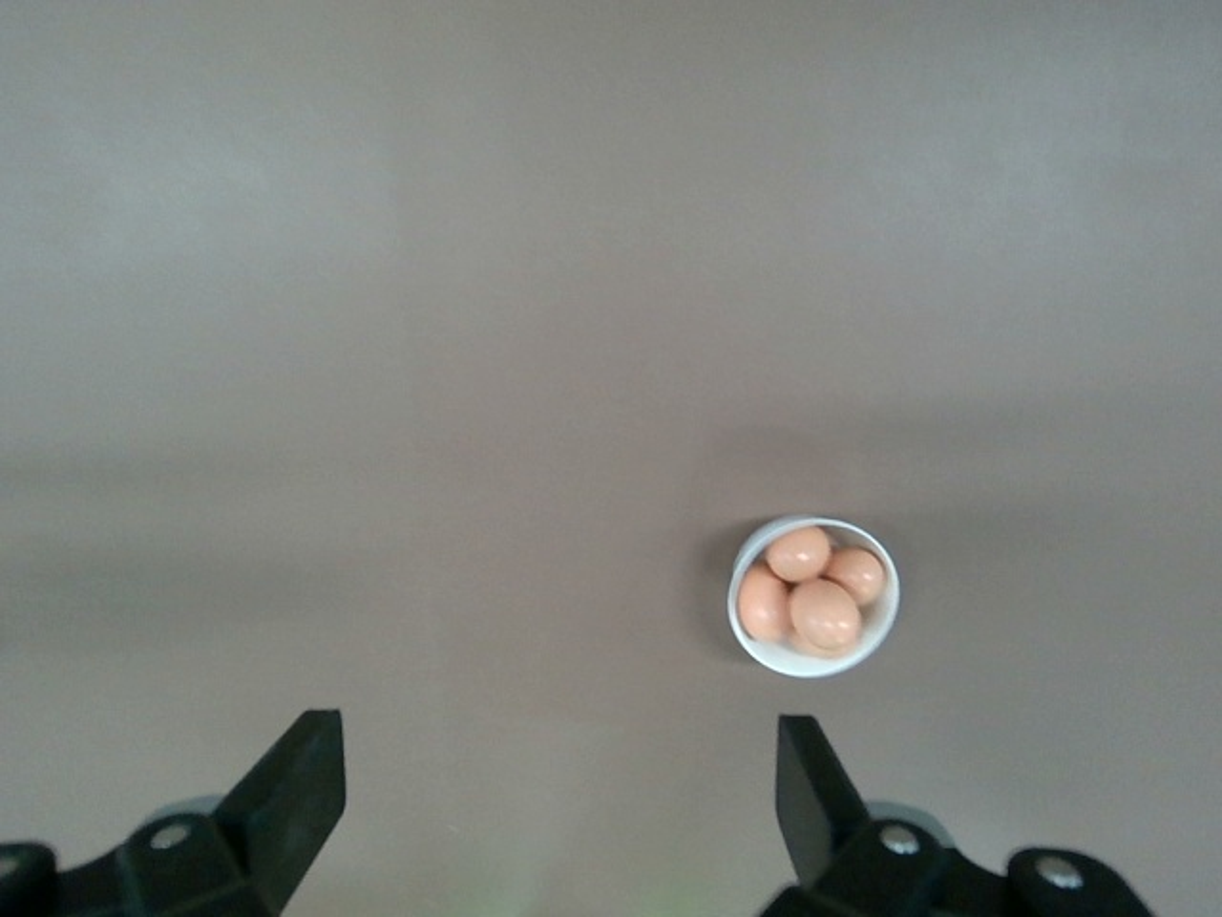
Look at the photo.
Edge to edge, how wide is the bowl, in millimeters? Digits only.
123

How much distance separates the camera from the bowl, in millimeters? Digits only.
530

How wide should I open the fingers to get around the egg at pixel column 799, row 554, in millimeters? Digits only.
44

